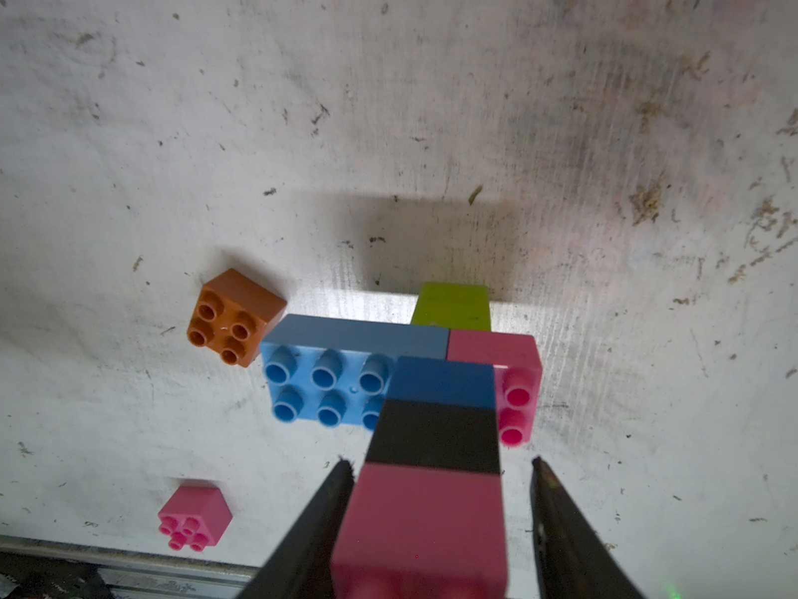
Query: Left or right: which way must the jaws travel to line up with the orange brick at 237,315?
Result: left
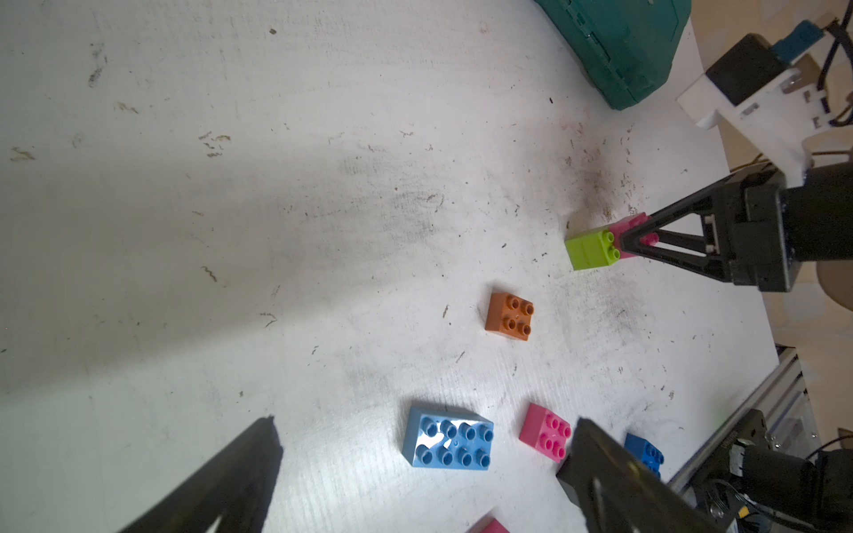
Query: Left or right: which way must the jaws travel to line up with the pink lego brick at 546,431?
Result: right
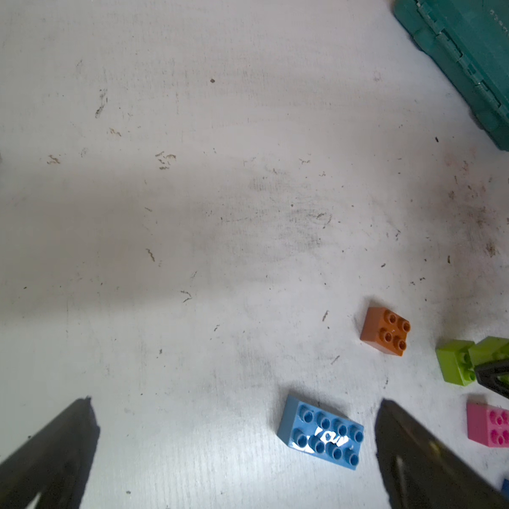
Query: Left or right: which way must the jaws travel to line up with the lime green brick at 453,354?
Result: right
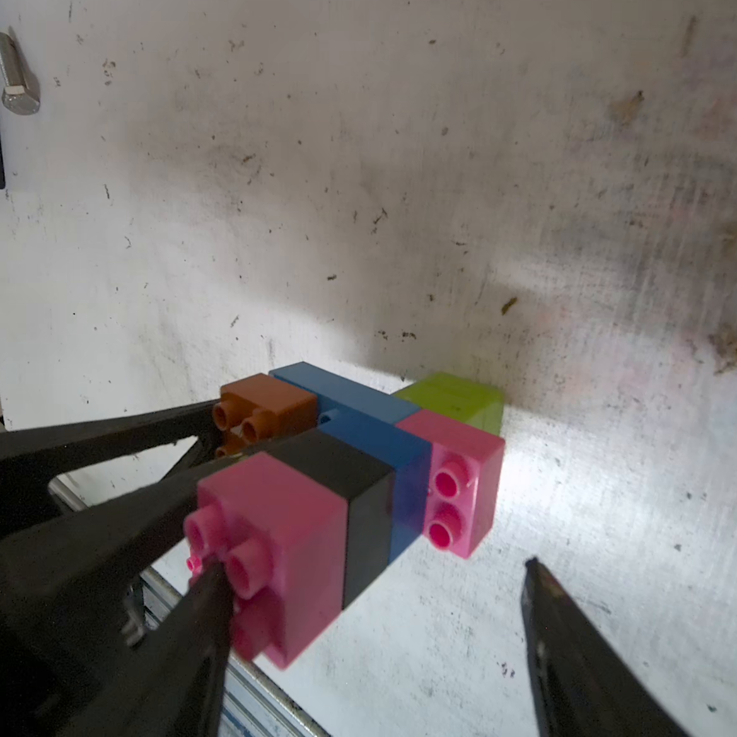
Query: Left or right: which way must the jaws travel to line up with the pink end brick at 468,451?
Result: right
